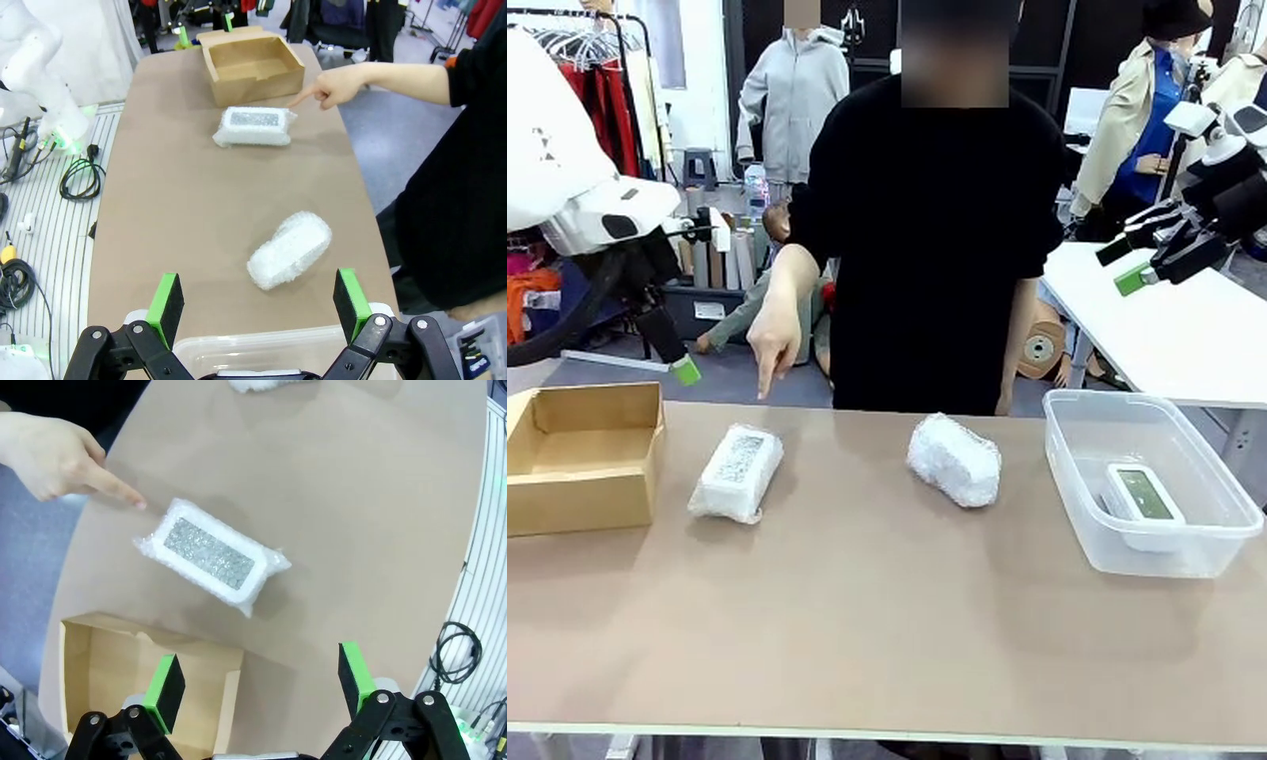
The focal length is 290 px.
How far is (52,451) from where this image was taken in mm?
204

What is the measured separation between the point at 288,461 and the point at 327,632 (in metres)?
0.246

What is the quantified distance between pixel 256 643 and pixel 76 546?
31.9 cm

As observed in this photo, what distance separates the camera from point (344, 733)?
0.079 meters

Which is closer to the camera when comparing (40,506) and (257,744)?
(257,744)

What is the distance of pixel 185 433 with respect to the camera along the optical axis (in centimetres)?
39.2

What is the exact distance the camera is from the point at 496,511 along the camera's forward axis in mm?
506

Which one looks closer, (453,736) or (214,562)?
(453,736)

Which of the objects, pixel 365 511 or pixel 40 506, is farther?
pixel 40 506

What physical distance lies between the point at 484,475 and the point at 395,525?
0.402m

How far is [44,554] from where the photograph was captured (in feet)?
4.448

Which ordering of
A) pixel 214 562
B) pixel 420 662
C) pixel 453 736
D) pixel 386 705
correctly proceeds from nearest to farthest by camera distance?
pixel 453 736 → pixel 386 705 → pixel 214 562 → pixel 420 662

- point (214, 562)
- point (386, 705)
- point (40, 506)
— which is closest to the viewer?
point (386, 705)

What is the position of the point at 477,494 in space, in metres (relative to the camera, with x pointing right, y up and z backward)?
(0.382, 0.139, -0.376)

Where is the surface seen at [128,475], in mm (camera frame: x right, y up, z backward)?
(-195, 154, -396)

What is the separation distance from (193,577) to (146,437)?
0.246m

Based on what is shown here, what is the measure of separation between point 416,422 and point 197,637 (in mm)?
488

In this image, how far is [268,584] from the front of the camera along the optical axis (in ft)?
1.282

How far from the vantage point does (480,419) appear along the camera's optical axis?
372 mm

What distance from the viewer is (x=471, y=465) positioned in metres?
0.376

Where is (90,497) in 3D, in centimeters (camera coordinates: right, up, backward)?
(-26.6, 12.4, -39.9)

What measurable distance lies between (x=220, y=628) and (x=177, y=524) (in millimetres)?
155

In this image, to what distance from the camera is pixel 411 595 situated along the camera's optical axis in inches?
15.09
